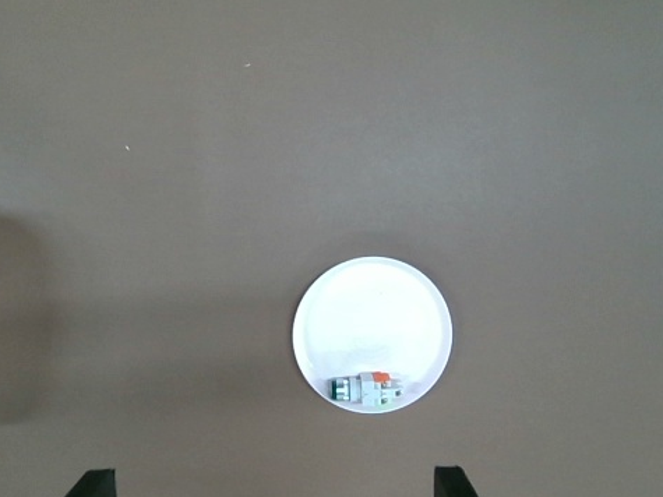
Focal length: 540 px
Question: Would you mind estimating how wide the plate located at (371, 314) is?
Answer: 7.3in.

